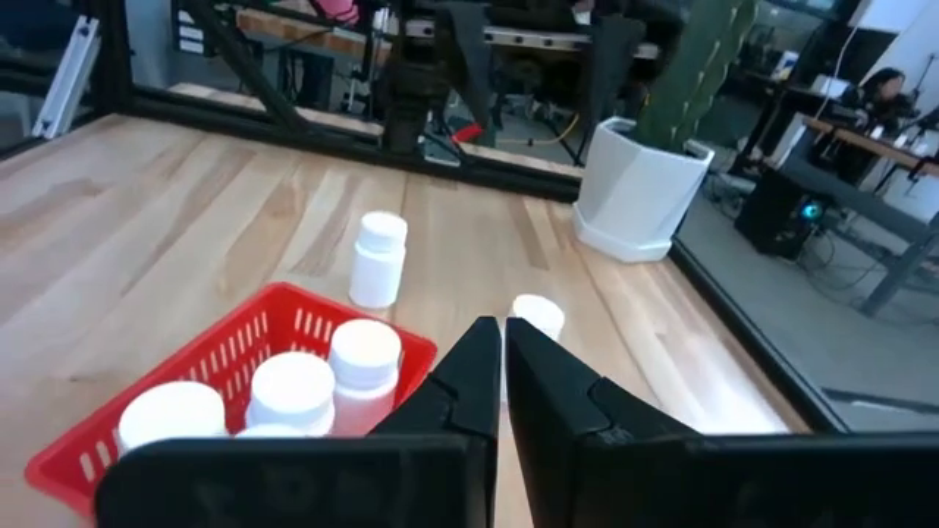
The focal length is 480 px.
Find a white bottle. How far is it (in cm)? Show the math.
Pixel: (383, 229)
Edge pixels: (355, 257), (403, 264)
Apparent size = √((403 - 355)² + (264 - 257)²) = 49 px
True size ≈ 3.7 cm
Distance = focal length · true size / apparent size = 480 · 3.7 / 49 = 36.2 cm
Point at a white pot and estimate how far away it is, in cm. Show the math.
Pixel: (640, 184)
Edge pixels: (616, 257), (652, 148)
Apparent size = √((652 - 616)² + (257 - 148)²) = 115 px
True size ≈ 13.5 cm
Distance = focal length · true size / apparent size = 480 · 13.5 / 115 = 56.3 cm
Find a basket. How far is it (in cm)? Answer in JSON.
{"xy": [285, 320], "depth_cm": 29.9}
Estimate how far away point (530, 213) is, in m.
0.638
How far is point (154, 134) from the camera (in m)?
0.576
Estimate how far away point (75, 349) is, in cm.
28.8
